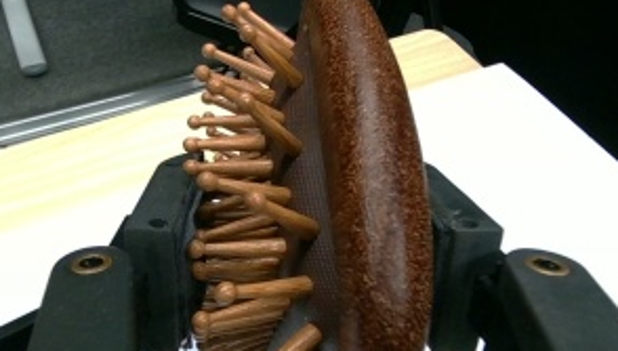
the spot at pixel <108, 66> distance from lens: 129 cm
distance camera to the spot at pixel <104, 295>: 6 cm
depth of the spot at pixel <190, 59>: 138 cm
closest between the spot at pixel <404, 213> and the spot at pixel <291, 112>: the spot at pixel <404, 213>
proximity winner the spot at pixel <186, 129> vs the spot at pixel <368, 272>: the spot at pixel <368, 272>
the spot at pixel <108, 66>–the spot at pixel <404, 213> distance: 140 cm
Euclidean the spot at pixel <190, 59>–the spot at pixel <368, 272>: 142 cm
